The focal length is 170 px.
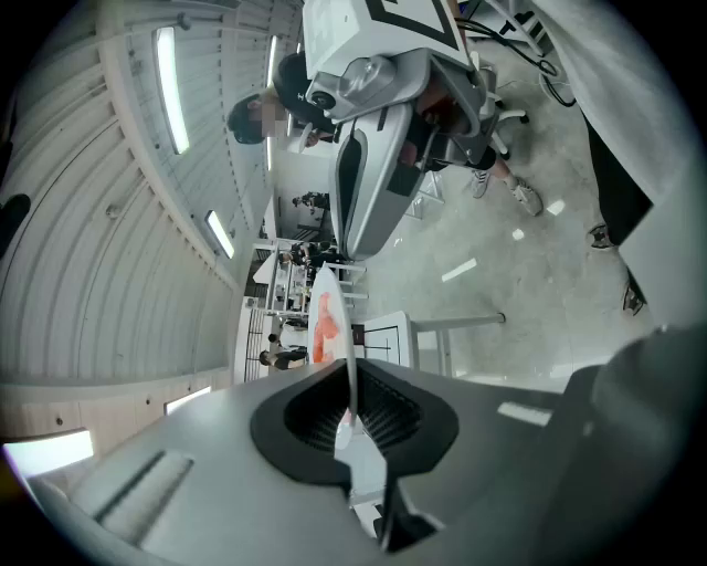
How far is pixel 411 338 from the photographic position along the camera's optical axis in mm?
482

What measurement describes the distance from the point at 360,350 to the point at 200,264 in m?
3.003

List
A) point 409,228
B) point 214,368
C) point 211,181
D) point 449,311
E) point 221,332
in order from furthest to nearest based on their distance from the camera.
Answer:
point 221,332 > point 214,368 > point 211,181 > point 409,228 > point 449,311

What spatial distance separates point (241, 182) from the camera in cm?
300.4

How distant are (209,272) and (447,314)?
3630 mm

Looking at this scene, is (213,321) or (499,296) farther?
(213,321)

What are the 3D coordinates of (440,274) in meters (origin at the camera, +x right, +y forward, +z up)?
(0.712, 1.255, 0.056)

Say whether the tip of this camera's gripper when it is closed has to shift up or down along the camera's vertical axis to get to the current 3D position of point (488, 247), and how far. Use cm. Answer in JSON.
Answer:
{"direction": "up", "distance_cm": 26.9}

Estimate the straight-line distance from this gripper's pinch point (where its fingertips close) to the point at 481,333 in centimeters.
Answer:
112.6

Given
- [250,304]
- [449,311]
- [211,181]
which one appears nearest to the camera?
[449,311]

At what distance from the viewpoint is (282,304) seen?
12.354 ft

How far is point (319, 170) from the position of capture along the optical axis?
14.104 feet

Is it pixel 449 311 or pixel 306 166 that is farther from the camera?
pixel 306 166

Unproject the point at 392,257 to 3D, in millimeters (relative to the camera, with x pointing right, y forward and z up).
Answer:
(497, 1995, 301)

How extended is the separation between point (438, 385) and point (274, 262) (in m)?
4.476

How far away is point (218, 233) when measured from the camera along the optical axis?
2180mm

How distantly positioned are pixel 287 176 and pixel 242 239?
235.8 centimetres

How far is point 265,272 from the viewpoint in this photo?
427.5 centimetres

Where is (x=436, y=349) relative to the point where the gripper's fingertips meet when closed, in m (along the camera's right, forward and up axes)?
(0.318, 0.466, -0.210)

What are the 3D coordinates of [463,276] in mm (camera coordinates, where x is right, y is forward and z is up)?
(779, 1041, 33)

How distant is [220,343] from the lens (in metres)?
2.993

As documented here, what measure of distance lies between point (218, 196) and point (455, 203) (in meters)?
3.563

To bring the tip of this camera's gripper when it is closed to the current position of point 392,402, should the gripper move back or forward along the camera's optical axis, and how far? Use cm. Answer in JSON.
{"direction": "back", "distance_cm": 4.3}

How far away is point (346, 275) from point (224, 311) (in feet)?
9.573

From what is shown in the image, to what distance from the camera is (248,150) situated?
2815 mm

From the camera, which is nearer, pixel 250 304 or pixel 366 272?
pixel 366 272

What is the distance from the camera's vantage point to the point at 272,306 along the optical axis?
3.687 metres
